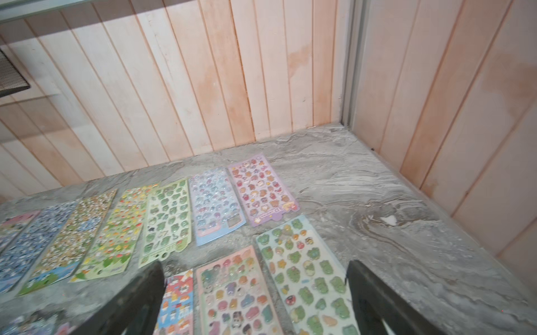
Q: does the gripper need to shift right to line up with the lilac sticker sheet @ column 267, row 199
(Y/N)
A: Y
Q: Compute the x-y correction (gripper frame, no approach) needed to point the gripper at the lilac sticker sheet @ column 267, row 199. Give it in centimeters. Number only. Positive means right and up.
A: (1.6, -14.3)
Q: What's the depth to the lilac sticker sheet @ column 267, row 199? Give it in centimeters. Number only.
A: 38.6
